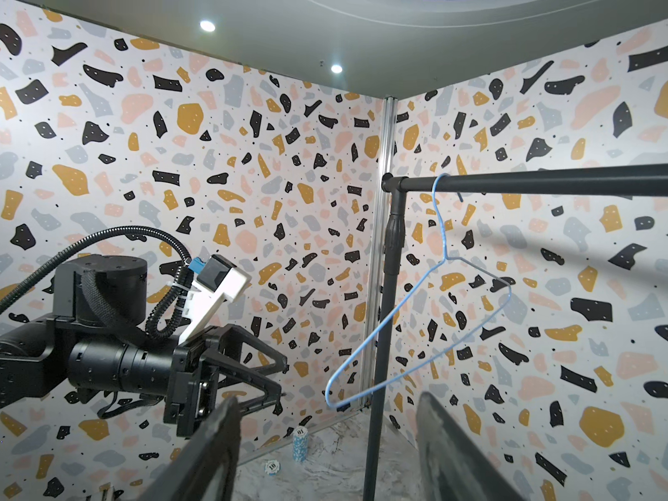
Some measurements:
Q: I want to know how far the point at (x=71, y=55) is from the camera.
A: Roughly 0.510 meters.
Q: I want to know how far the point at (x=82, y=331) is from the camera.
A: Roughly 0.265 meters.
Q: I want to know how far the point at (x=443, y=374) is from the camera.
A: Roughly 0.757 meters.
Q: I want to know how far the point at (x=363, y=90) is from the camera.
A: Roughly 0.792 meters.
Q: I want to know how far the point at (x=633, y=355) is from the camera.
A: Roughly 0.458 meters.
Q: I want to know how far the point at (x=164, y=345) is from the camera.
A: Roughly 0.283 meters.
